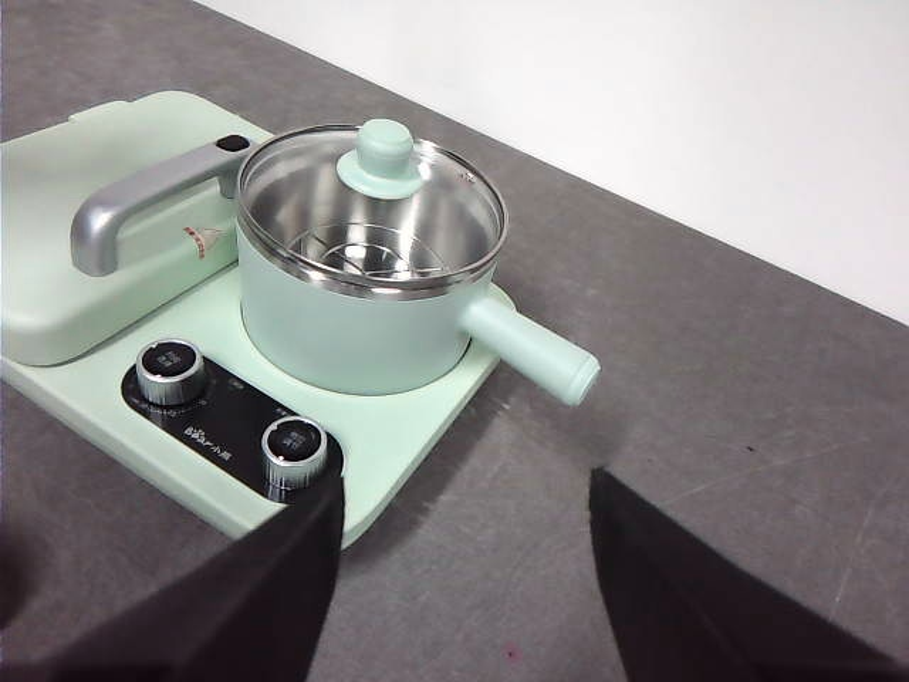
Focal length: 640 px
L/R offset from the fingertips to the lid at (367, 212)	Left by 6.1 centimeters.
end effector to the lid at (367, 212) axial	29.3 centimeters.
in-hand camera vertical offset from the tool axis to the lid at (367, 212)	Up by 0.2 centimeters.
